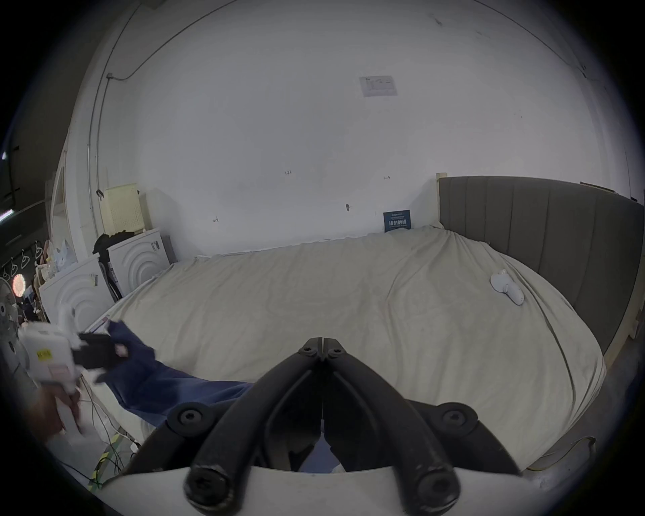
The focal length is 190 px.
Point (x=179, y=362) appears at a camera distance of 34 cm.
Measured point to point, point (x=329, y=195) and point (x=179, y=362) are 113 cm apart.
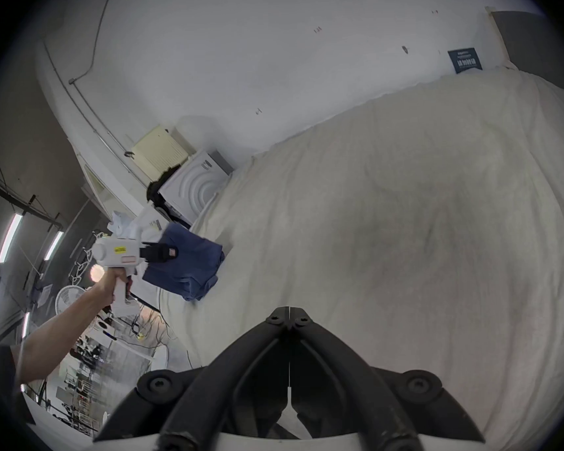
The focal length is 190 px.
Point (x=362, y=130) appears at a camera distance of 52 cm.
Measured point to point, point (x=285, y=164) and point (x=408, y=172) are 52 cm apart.
